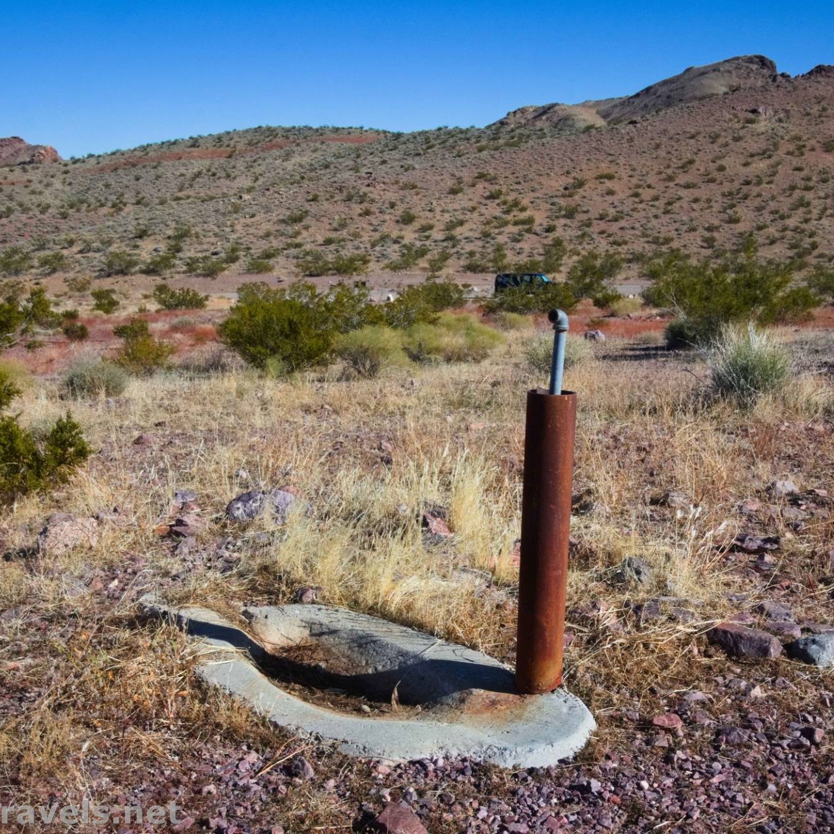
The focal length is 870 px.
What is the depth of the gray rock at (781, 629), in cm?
409.8
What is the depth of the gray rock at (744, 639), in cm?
387.7
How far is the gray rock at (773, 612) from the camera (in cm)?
430.5
